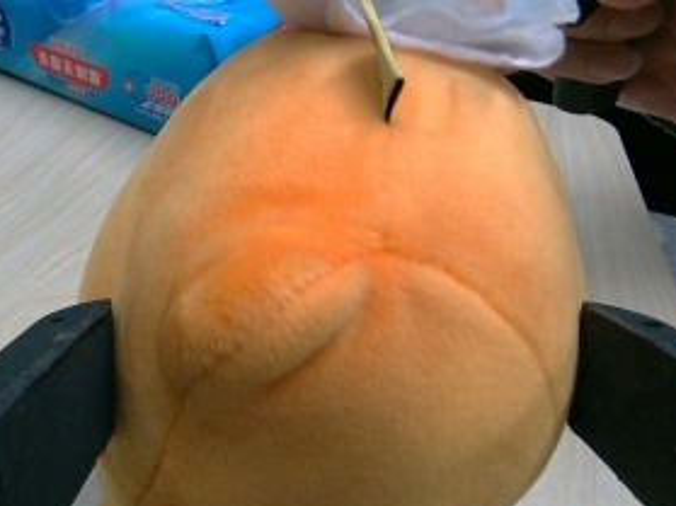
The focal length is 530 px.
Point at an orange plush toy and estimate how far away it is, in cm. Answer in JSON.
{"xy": [335, 260], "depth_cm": 6.7}
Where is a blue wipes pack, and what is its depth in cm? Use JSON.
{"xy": [122, 54], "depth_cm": 27.3}
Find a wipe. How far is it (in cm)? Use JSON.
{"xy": [497, 32], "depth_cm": 8.9}
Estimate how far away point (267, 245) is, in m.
0.069
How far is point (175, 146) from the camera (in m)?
0.086
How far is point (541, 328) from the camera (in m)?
0.076
